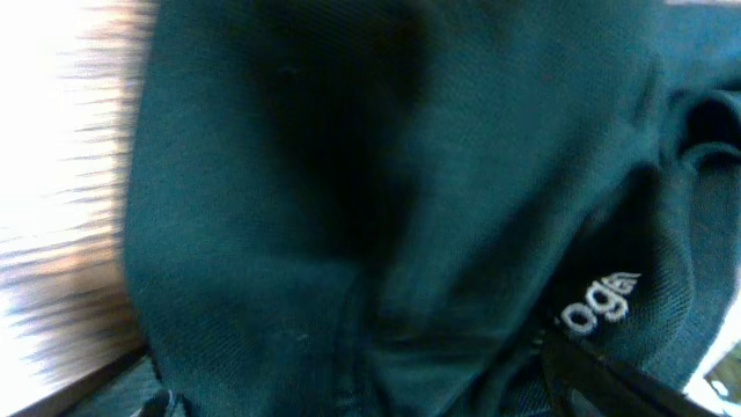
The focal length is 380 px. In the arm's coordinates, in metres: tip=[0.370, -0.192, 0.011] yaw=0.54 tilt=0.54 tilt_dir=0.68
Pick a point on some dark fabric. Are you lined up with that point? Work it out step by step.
Dark fabric: pixel (418, 160)
Spot straight below the gripper: (367, 342)
Error right in the image ≈ 0.011 m
Error up in the image ≈ 0.046 m
Image right, in the arm's axes = (cos(yaw), sin(yaw)) = (cos(0.54), sin(0.54)) = (0.858, 0.514)
Image up, in the arm's axes = (-sin(yaw), cos(yaw)) = (-0.514, 0.858)
Move = error right · image right + error up · image up = 0.011 · (0.858, 0.514) + 0.046 · (-0.514, 0.858) = (-0.014, 0.045) m
New position = tip + move = (0.370, -0.192) + (-0.014, 0.045) = (0.356, -0.147) m
Distance to move = √((-0.014)² + 0.045²) = 0.047 m
Lined up (within 0.02 m)? 0.047 ≥ 0.02, so no
